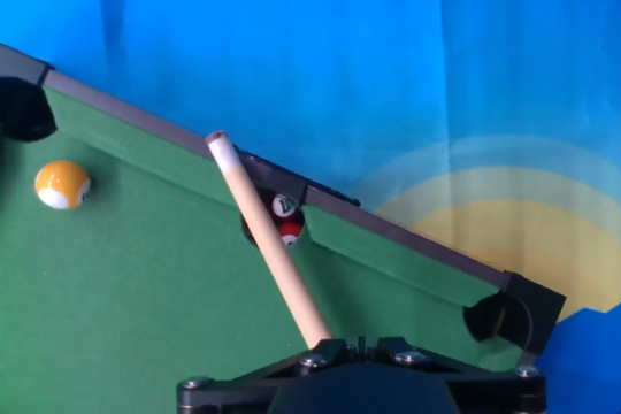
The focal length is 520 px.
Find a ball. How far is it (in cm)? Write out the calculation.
Pixel: (62, 178)
Opposite edges: (51, 206), (73, 162)
Apparent span = sqrt((73 - 51)**2 + (206 - 162)**2) = 49 px
Physical span ~ 2.4 cm
Distance from the camera = focal length * physical span / apparent span = 520 * 2.4 / 49 = 25.5 cm
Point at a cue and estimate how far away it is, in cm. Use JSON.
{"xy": [294, 292], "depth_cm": 27.9}
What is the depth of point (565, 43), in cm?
36.9
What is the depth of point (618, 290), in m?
0.39
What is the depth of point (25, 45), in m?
0.33
